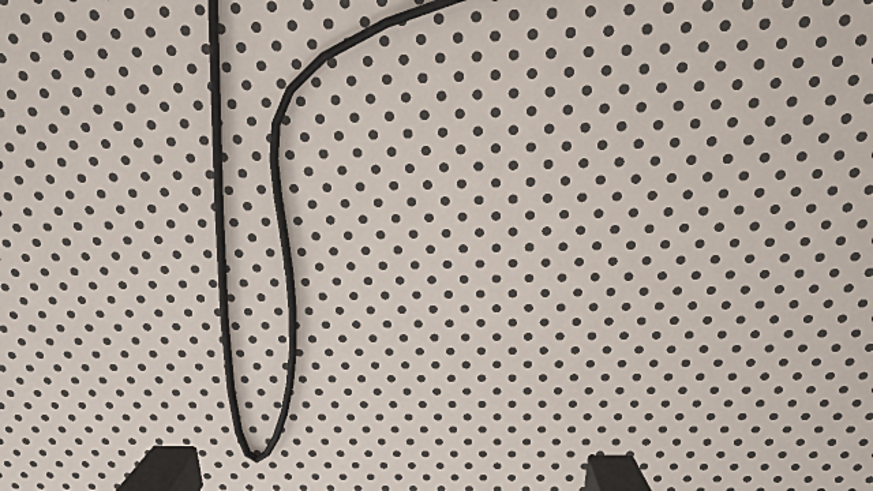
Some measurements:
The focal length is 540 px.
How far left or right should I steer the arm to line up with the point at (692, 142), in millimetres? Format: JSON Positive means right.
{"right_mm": 91}
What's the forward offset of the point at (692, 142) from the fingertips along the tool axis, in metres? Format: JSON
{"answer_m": 0.105}
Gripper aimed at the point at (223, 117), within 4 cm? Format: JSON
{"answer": false}
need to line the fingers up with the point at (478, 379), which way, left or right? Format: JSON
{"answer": "right"}
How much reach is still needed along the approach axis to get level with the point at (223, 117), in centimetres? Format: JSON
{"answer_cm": 10.9}
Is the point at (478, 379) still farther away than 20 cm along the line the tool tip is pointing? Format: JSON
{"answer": false}
